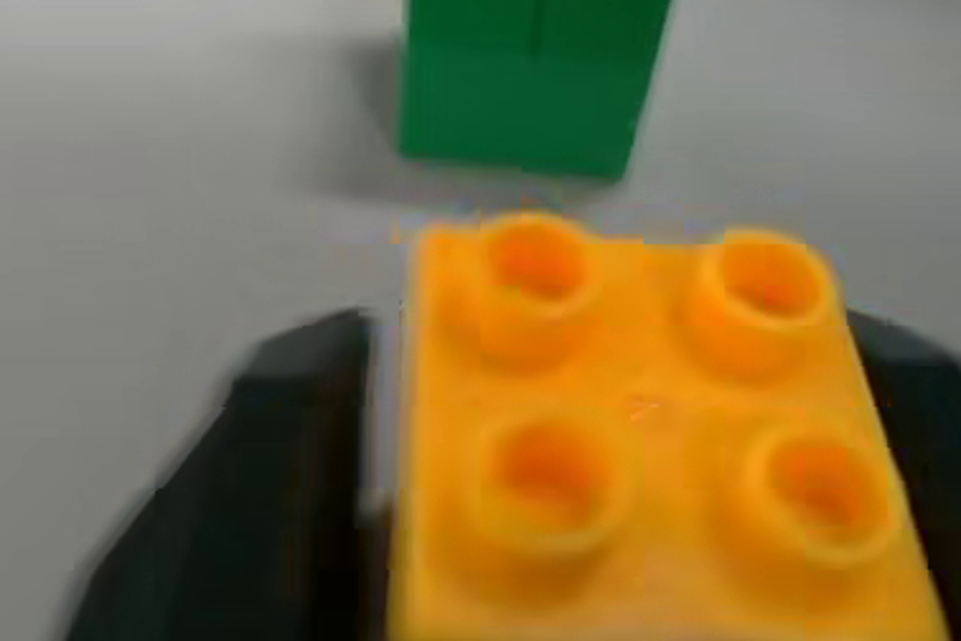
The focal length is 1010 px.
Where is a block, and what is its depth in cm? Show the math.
Pixel: (664, 588)
Opposite edges: (396, 517), (907, 525)
Apparent size = √((907 - 396)² + (525 - 517)²) = 511 px
Physical size ≈ 3.3 cm
Distance from the camera = focal length · physical size / apparent size = 1010 · 3.3 / 511 = 6.5 cm
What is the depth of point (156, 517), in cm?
6.9
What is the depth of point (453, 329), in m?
0.075
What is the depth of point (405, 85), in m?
0.125
